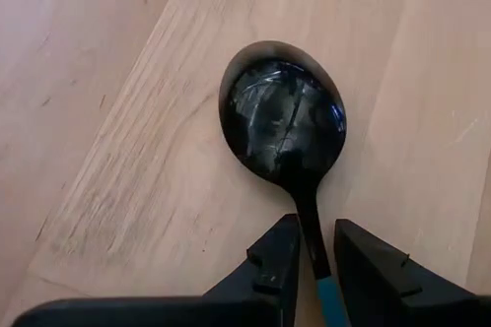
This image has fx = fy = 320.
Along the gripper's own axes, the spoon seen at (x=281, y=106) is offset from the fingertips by 1 cm to the left, 4 cm up and 0 cm forward.
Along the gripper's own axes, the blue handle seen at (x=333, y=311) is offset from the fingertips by 0 cm to the right, 1 cm down and 2 cm back.
